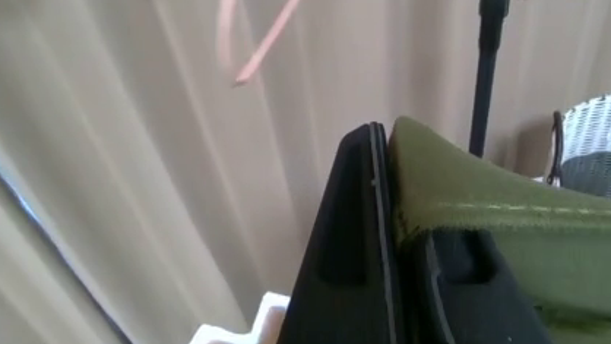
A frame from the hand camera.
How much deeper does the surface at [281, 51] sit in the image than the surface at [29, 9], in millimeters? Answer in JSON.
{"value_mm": 155}
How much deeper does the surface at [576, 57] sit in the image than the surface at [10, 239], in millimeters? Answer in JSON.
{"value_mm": 313}
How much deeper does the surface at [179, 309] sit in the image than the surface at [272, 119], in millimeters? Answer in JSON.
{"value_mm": 242}
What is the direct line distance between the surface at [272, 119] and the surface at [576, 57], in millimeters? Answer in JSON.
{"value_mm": 773}
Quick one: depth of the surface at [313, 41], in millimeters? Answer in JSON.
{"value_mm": 769}
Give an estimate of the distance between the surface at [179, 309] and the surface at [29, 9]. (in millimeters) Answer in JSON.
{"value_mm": 654}
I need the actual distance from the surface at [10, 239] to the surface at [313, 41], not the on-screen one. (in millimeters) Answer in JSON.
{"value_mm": 549}
